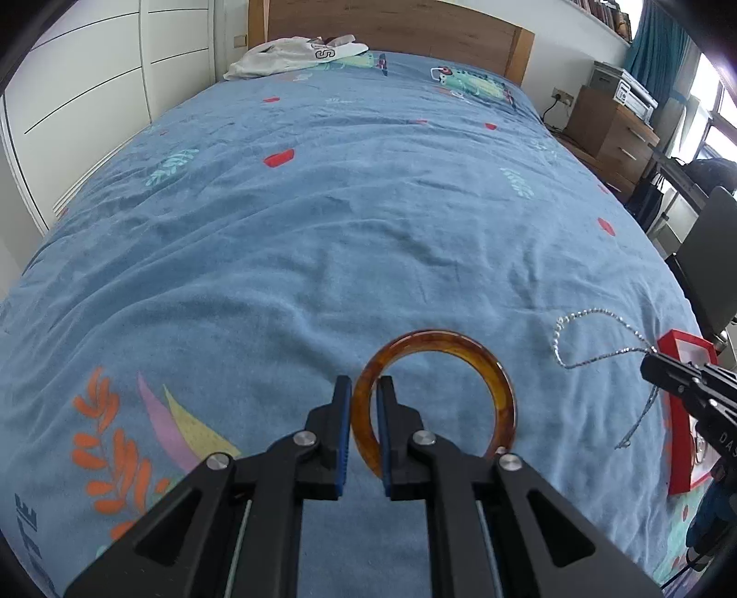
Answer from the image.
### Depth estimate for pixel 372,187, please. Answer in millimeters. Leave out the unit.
278

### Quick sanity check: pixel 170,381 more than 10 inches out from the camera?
no

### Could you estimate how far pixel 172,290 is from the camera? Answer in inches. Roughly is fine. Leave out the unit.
7

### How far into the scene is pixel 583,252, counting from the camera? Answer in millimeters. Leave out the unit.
281

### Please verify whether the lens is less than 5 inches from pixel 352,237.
no

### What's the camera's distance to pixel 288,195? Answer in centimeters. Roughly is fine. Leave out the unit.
26

